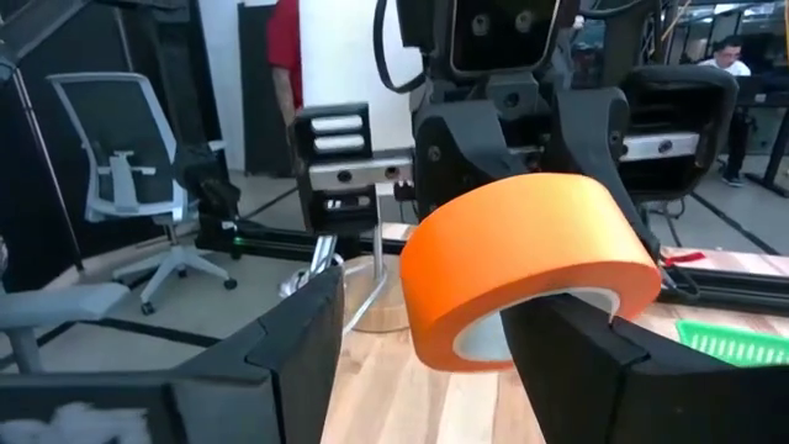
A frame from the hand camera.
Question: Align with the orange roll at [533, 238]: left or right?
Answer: Going by the photo, right.

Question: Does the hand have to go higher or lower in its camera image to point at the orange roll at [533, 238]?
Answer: Nudge it up.

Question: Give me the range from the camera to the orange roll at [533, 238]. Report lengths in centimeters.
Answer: 8.0 centimetres or so.

